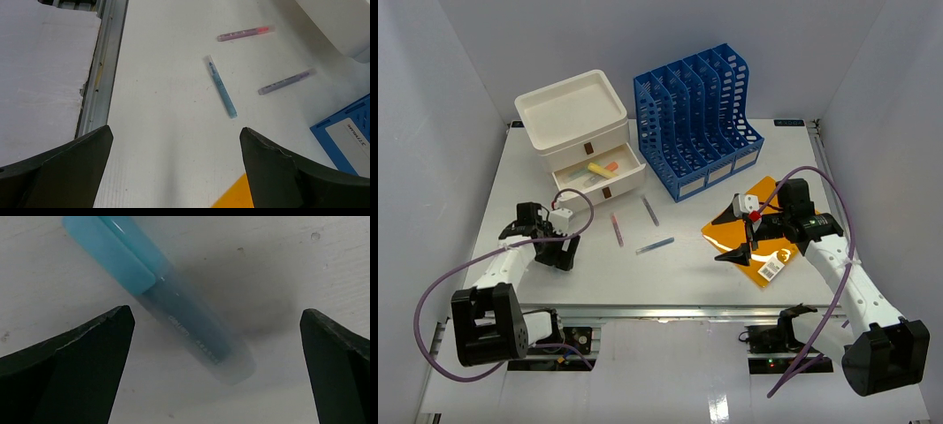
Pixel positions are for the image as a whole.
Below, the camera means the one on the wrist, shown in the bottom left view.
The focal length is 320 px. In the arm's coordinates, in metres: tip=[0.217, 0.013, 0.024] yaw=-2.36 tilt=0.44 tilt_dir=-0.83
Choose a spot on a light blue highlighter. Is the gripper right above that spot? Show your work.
Light blue highlighter: at (148, 280)
Going straight down, the gripper lands at: (215, 303)
Error right in the image ≈ -0.029 m
Error up in the image ≈ 0.020 m
Image right, in the arm's axes = (cos(yaw), sin(yaw)) = (cos(-2.36), sin(-2.36)) = (-0.710, -0.704)
Image up, in the arm's axes = (-sin(yaw), cos(yaw)) = (0.704, -0.710)
Move = error right · image right + error up · image up = -0.029 · (-0.710, -0.704) + 0.020 · (0.704, -0.710) = (0.035, 0.006) m
New position = tip + move = (0.217, 0.013) + (0.035, 0.006) = (0.252, 0.019) m
Distance to move = √(0.035² + 0.006²) = 0.036 m
Lined up (within 0.02 m)? 0.036 ≥ 0.02, so no
